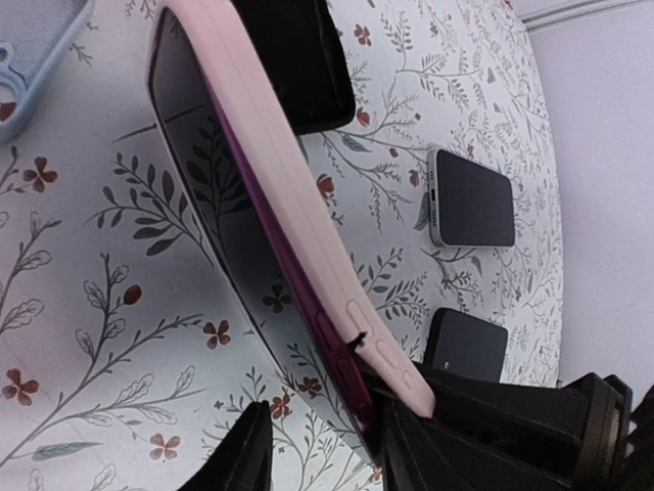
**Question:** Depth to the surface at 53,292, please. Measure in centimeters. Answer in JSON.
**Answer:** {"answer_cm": 9.5}

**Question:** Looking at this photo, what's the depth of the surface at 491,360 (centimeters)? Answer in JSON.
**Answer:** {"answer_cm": 28.6}

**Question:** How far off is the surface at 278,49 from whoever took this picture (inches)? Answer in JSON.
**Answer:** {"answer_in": 5.9}

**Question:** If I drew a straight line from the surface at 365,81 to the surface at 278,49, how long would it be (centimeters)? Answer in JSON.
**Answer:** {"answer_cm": 6.6}

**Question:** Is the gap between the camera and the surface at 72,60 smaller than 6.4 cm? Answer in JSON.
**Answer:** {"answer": false}

